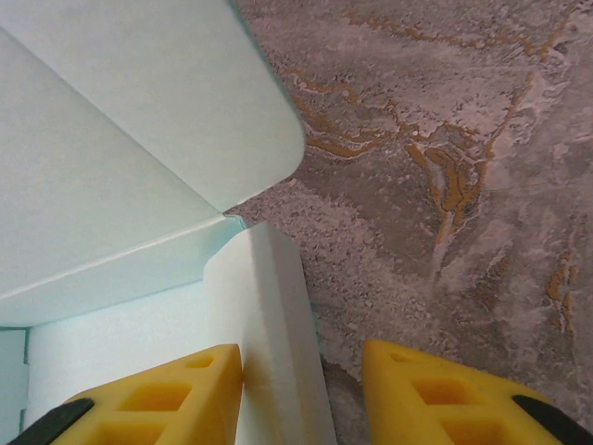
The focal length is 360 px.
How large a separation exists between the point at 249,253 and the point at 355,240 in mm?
44

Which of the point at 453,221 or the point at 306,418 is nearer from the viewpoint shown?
the point at 306,418

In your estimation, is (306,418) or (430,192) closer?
(306,418)

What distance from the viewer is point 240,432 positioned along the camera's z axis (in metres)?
0.098

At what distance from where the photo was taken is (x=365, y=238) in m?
0.124

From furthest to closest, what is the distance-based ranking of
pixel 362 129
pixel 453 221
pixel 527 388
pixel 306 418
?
pixel 362 129 → pixel 453 221 → pixel 306 418 → pixel 527 388

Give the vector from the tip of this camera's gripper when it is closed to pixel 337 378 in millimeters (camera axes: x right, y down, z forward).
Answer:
(12, 16, 25)

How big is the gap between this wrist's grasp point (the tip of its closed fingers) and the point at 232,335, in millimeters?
22

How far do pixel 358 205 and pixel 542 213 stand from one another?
0.180ft

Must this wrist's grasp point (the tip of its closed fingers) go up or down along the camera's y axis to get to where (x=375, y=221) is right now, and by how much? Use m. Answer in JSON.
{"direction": "up", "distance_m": 0.036}

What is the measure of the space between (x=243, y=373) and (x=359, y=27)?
0.434ft

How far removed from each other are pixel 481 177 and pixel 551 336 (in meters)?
0.048

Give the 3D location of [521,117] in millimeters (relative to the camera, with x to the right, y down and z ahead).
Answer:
(68, -32, 109)

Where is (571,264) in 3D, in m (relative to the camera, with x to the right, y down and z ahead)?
(0.073, 0.011, 0.096)

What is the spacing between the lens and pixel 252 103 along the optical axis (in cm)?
5.9

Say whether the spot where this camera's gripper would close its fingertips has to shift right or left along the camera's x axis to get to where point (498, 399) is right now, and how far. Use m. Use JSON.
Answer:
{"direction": "right", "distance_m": 0.034}

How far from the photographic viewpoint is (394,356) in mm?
82

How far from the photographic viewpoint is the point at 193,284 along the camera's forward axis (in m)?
0.146

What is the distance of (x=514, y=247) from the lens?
103 mm

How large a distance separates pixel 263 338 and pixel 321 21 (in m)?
0.131

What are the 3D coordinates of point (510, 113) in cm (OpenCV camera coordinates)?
(6.6, -3.4, 11.1)

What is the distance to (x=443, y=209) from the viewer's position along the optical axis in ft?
0.374

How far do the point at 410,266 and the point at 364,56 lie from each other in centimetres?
8.2

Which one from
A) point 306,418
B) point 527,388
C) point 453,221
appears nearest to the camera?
point 527,388

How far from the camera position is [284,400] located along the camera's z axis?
0.284 ft

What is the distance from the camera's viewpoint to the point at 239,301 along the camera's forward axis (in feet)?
0.330
